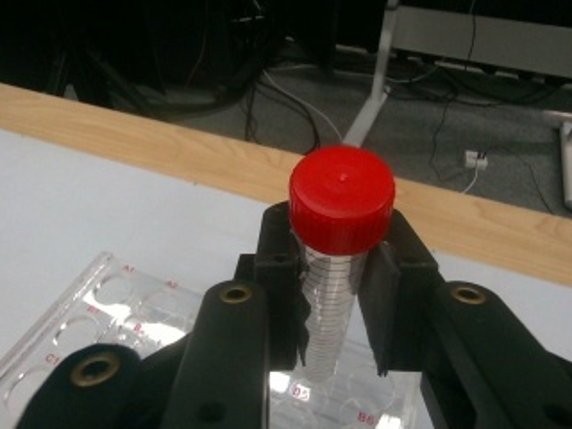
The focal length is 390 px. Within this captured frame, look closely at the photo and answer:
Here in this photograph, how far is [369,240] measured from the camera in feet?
0.221

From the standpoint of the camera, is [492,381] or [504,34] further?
[504,34]

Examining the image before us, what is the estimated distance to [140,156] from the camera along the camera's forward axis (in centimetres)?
39.7

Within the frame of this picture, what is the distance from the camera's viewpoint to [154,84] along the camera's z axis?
1.437 metres

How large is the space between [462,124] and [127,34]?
1.285 metres

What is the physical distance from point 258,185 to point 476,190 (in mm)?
1117

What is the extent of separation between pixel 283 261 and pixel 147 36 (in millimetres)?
1450

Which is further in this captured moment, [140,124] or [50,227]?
[140,124]

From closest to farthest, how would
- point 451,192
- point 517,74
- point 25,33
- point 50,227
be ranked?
point 50,227
point 451,192
point 25,33
point 517,74

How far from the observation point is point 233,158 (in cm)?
39.4

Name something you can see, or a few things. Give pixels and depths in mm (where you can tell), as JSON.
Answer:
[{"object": "red cap", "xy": [342, 199], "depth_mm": 62}, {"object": "clear plastic rack", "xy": [75, 329]}]

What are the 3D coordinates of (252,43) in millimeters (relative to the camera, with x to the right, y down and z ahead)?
(-144, -752, 1706)

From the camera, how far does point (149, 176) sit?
343mm

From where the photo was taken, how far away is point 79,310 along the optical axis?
0.560 ft

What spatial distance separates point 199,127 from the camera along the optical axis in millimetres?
1535

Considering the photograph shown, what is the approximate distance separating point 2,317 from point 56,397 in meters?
0.250

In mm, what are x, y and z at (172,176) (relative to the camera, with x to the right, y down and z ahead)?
(-109, -37, 374)

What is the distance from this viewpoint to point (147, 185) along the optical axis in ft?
1.100
